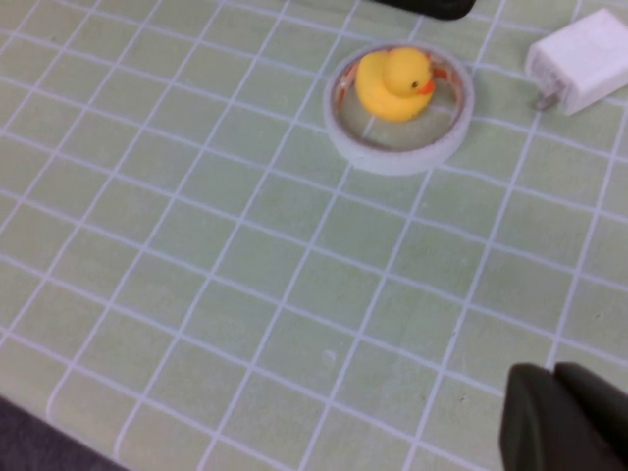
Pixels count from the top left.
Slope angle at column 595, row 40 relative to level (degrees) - 1 degree
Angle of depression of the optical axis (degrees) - 64 degrees
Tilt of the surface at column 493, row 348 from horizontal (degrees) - 0 degrees
